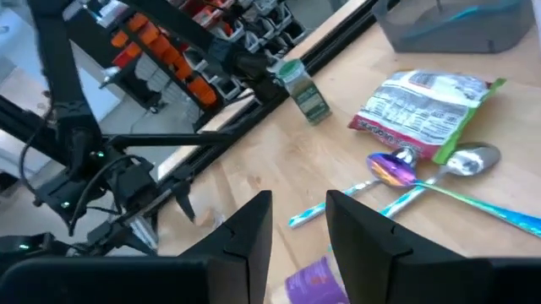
[request] Could you work out how far sideways the hand needs to shift to line up with the green packet near (418, 112)? In centimeters, please. Tell me briefly.
[reply] About 16.4 cm to the right.
[request] Compute the left/right, up/down and forward/back components of the move to the grey bin near (438, 29), in the hand frame. In centimeters, please. Answer in a sentence.
[reply] Go 21.8 cm to the right, 8.5 cm up and 31.4 cm forward.
[request] How far should I advance the hand so its fingertips are level with the green jar near (296, 79)? In centimeters, please. Tell me briefly.
[reply] About 33.6 cm along the axis.
[request] Along the approach direction, how far is the green packet near (418, 112) past the fingertips? In centimeters, please. Answer in a sentence.
[reply] The green packet near (418, 112) is 22.7 cm ahead.
